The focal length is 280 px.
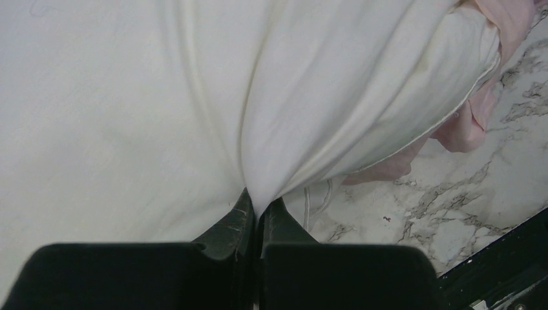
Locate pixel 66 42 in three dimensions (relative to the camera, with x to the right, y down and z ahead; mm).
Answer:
(-186, -102, 244)

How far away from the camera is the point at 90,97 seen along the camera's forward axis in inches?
8.84

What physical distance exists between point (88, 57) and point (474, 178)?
0.43 meters

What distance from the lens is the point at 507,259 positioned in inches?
13.08

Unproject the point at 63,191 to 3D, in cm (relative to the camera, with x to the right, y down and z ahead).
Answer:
(-16.5, 2.6, 21.4)

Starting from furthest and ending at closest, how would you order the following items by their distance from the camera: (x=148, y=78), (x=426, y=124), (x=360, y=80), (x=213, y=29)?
1. (x=148, y=78)
2. (x=213, y=29)
3. (x=426, y=124)
4. (x=360, y=80)

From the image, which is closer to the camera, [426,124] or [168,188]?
[426,124]

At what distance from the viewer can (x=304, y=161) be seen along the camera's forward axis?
124mm

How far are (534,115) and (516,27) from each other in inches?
9.59

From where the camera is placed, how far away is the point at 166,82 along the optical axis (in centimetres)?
20.8

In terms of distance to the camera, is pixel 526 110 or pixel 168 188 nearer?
pixel 168 188

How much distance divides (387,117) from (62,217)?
0.24m

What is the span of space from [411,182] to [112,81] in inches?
13.15

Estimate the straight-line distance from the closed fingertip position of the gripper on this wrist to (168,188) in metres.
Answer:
0.08

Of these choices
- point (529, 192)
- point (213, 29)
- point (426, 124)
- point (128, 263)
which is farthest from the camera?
point (529, 192)

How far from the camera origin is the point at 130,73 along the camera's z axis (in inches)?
8.71

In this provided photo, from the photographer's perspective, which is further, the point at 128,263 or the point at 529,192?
the point at 529,192

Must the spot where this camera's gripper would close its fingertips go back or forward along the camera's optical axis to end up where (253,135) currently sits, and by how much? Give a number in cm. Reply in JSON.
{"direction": "back", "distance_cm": 2.4}

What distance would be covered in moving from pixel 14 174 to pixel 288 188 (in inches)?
9.15

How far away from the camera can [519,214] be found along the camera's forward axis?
0.33m

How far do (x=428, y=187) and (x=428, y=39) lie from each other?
0.25m

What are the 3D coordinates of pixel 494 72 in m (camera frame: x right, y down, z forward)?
(0.134, -0.053, 0.170)

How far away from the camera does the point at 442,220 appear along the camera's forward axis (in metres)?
0.34

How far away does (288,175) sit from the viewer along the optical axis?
120 millimetres

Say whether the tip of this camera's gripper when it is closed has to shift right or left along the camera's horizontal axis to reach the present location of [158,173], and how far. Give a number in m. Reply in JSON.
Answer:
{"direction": "left", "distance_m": 0.077}

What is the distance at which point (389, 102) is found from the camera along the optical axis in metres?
0.14

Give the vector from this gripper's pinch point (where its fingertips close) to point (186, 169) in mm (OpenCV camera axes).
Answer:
(-55, -11, 43)
